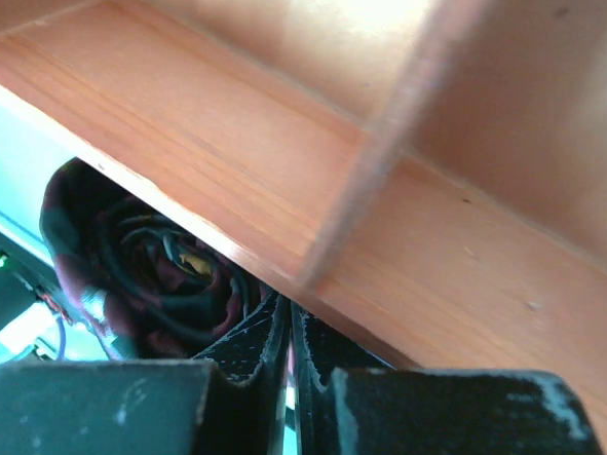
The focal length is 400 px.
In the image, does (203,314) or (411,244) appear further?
(203,314)

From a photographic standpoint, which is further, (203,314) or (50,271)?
(50,271)

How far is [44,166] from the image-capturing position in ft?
0.703

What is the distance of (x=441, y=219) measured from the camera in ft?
0.276

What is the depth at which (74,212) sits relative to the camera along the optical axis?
0.395 feet

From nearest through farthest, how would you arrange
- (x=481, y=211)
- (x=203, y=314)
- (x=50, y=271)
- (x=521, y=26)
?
(x=521, y=26)
(x=481, y=211)
(x=203, y=314)
(x=50, y=271)

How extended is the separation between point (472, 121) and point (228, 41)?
0.060 m

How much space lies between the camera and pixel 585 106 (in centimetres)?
7.0

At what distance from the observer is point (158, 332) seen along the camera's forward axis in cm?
11.6

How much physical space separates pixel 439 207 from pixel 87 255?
98 mm

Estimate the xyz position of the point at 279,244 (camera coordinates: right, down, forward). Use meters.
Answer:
(-0.004, 0.003, 0.071)

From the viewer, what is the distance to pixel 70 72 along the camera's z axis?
3.22 inches

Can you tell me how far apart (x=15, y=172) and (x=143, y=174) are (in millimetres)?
227

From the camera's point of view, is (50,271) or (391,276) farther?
(50,271)

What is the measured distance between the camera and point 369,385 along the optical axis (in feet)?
0.107

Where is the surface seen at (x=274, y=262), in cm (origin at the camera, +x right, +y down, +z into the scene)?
(-0.5, 0.6, 6.8)

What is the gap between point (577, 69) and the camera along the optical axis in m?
0.067

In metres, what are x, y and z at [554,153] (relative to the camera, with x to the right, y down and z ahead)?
(0.048, -0.014, 0.077)

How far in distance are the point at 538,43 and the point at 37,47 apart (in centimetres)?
9.7

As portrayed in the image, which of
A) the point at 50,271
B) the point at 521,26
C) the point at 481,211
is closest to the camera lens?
the point at 521,26

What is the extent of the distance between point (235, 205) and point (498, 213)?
0.190 ft

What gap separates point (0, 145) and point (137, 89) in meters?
0.200

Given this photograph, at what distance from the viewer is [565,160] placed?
0.077m
